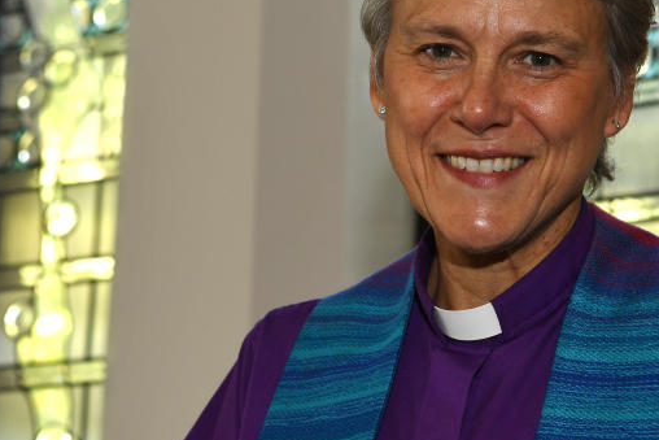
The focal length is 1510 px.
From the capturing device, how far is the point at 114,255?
377cm

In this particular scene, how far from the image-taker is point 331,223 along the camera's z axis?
12.1 feet

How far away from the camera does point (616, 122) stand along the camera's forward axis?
6.20 ft

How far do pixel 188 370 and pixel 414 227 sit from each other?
82cm

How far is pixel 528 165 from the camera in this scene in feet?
5.83

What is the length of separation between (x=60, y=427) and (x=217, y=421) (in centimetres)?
258

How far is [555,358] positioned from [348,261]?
1.90 m

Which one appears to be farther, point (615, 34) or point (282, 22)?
point (282, 22)

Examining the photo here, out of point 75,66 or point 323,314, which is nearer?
point 323,314

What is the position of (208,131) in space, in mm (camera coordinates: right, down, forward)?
(-294, -214, 3692)

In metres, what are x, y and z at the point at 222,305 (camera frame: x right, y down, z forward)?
(-0.25, 0.20, 3.56)

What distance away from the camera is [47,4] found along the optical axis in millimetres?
5084

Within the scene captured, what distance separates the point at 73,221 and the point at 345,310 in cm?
273

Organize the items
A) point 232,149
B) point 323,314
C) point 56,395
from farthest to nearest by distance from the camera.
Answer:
point 56,395 > point 232,149 > point 323,314

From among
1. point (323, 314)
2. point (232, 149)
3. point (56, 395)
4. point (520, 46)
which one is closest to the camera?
point (520, 46)

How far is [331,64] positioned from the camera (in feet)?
12.4

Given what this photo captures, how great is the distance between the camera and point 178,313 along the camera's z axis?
3626mm

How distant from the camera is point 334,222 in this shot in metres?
3.70

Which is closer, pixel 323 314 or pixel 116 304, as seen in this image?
pixel 323 314

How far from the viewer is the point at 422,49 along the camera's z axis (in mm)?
1836

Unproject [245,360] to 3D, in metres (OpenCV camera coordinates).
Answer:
(-0.12, 0.20, 2.14)

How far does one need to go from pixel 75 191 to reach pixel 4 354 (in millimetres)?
559

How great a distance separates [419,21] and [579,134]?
237 millimetres
